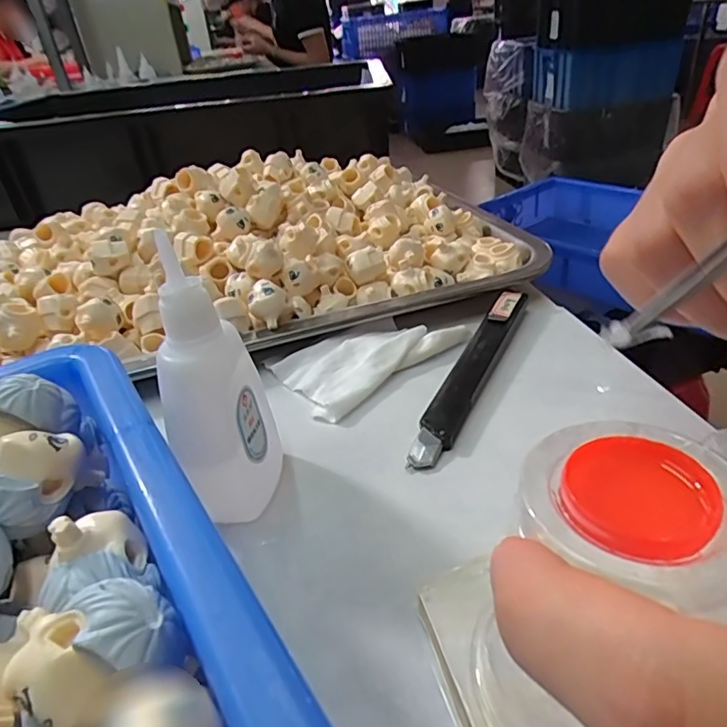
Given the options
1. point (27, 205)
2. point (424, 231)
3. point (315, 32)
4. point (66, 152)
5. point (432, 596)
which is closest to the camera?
point (432, 596)

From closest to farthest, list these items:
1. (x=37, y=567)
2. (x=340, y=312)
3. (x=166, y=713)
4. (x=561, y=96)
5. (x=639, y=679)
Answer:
(x=639, y=679) < (x=166, y=713) < (x=37, y=567) < (x=340, y=312) < (x=561, y=96)

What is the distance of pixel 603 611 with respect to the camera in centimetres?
6.9

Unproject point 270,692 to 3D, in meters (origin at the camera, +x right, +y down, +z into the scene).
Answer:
(-0.015, 0.051, 0.085)

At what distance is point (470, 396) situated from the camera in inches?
9.12

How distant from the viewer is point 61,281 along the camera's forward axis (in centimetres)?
30.2

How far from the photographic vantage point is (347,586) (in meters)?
0.168

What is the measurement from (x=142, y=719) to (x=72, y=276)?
27.9 cm

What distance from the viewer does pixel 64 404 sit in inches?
5.95

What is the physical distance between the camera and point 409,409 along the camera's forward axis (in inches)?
9.42

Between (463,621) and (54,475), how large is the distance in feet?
0.358

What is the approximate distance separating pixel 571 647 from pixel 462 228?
1.052 feet

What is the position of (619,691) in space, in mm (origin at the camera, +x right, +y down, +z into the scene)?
(29, 37, 62)

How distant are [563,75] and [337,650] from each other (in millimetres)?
2674

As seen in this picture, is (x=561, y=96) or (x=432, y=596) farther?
(x=561, y=96)

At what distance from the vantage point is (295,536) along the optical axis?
186 mm

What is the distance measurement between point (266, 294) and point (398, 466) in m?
0.113

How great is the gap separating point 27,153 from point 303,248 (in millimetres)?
352

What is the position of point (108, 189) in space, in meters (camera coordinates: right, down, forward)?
(-0.263, -0.180, 0.565)

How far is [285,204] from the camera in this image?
352 mm

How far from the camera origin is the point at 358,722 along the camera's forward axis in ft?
0.446

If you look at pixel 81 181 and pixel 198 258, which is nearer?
pixel 198 258

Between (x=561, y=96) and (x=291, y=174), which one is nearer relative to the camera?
(x=291, y=174)
